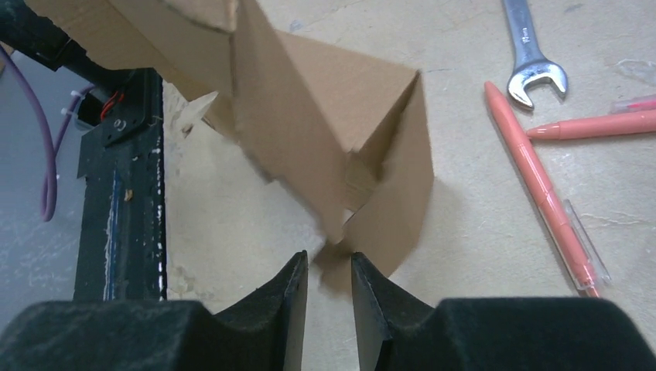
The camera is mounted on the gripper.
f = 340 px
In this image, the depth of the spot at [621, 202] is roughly 176 millimetres.
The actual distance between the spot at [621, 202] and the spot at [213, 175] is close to 300 millimetres.
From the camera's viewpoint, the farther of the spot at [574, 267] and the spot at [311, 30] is the spot at [311, 30].
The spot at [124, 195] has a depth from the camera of 350 millimetres.
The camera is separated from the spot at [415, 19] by 276 millimetres.
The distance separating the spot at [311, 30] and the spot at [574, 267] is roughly 287 millimetres.
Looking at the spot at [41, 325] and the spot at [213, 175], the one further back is the spot at [213, 175].
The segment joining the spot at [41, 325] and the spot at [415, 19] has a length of 304 millimetres.
